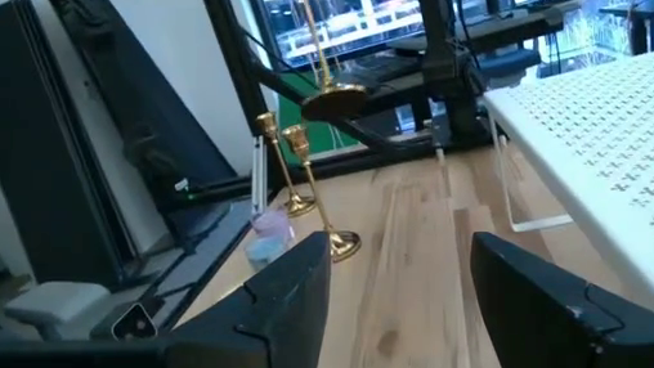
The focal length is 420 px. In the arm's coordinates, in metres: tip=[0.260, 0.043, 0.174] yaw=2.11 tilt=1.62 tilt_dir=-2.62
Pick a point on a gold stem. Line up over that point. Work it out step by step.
Gold stem: at (307, 164)
Spot straight below the gripper: (439, 357)
Gap right in the picture ≈ -0.100 m
Gap up in the picture ≈ 0.365 m
Picture right, in the arm's axes = (cos(yaw), sin(yaw)) = (cos(2.11), sin(2.11)) = (-0.513, 0.858)
Picture up, in the arm's axes = (-sin(yaw), cos(yaw)) = (-0.858, -0.513)
Move = gap right × picture right + gap up × picture up = -0.100 × (-0.513, 0.858) + 0.365 × (-0.858, -0.513) = (-0.262, -0.273) m
Target = tip + move = (0.260, 0.043) + (-0.262, -0.273) = (-0.002, -0.230) m
Length of the move = √((-0.262)² + (-0.273)²) = 0.378 m
Lined up to begin with (within 0.02 m)? 0.378 ≥ 0.02, so no
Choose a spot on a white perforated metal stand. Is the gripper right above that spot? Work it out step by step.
White perforated metal stand: at (533, 225)
Spot straight below the gripper: (439, 357)
Gap right in the picture ≈ 0.127 m
Gap up in the picture ≈ 0.318 m
Picture right, in the arm's axes = (cos(yaw), sin(yaw)) = (cos(2.11), sin(2.11)) = (-0.513, 0.858)
Picture up, in the arm's axes = (-sin(yaw), cos(yaw)) = (-0.858, -0.513)
Move = gap right × picture right + gap up × picture up = 0.127 × (-0.513, 0.858) + 0.318 × (-0.858, -0.513) = (-0.338, -0.054) m
Target = tip + move = (0.260, 0.043) + (-0.338, -0.054) = (-0.078, -0.011) m
Length of the move = √((-0.338)² + (-0.054)²) = 0.342 m
Lined up (within 0.02 m)? 0.342 ≥ 0.02, so no
